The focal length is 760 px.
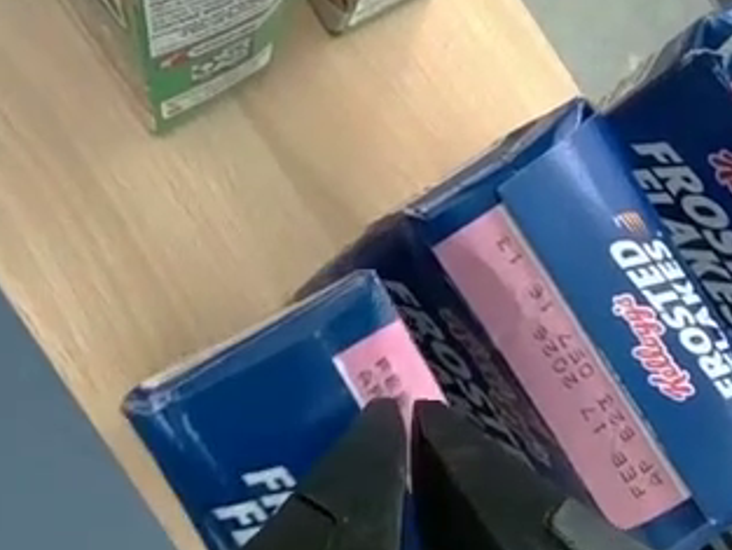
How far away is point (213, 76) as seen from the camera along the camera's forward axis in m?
0.211

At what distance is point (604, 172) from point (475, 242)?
2.5 centimetres

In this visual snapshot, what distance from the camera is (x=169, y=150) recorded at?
235 mm

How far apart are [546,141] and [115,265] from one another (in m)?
0.144

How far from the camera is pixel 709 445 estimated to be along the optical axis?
120mm

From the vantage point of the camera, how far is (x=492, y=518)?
70mm

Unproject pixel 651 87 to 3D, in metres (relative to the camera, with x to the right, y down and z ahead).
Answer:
(0.057, -0.037, 0.155)

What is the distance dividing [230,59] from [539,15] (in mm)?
1356

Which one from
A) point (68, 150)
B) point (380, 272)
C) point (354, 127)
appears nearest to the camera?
point (380, 272)

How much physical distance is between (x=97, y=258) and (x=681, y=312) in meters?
0.165

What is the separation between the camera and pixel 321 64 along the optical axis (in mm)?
253

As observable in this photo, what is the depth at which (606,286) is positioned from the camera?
12.1 cm

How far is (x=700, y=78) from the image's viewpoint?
14.2 cm

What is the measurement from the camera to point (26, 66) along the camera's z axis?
0.230m

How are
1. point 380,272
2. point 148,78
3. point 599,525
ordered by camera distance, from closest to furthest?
point 599,525, point 380,272, point 148,78

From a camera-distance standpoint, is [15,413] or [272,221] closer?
[272,221]

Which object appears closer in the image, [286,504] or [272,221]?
[286,504]

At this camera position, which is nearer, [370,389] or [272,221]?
[370,389]

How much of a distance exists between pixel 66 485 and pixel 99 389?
156mm

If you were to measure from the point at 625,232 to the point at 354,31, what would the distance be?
6.27 inches

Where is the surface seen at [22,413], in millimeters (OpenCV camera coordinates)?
(-159, 64, 348)

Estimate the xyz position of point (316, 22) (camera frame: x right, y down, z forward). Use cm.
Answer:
(-1.6, -8.2, 25.5)

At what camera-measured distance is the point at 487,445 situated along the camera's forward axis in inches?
3.48
